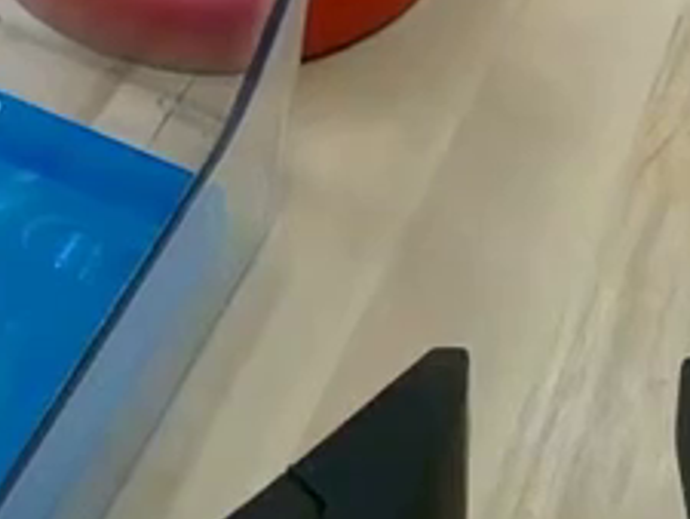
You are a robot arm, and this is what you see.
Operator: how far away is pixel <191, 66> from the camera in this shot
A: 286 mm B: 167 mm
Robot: A
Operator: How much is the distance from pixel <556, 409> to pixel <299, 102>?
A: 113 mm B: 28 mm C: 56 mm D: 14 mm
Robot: A
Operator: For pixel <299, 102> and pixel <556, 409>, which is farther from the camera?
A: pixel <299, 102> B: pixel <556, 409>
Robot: A
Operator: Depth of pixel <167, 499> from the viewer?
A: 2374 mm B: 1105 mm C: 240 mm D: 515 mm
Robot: C
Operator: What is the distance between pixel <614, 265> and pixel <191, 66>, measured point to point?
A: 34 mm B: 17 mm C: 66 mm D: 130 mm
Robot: D
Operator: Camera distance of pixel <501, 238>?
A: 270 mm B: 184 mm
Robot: A
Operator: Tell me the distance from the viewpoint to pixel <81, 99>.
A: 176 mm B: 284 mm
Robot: B
